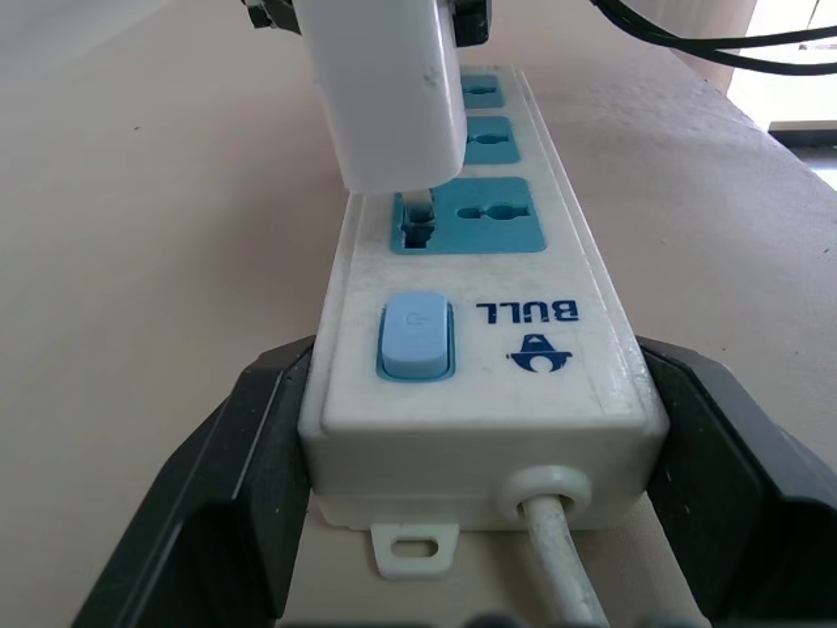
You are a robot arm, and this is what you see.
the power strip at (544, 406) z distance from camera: 8 cm
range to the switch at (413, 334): 9 cm
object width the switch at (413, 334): 1 cm
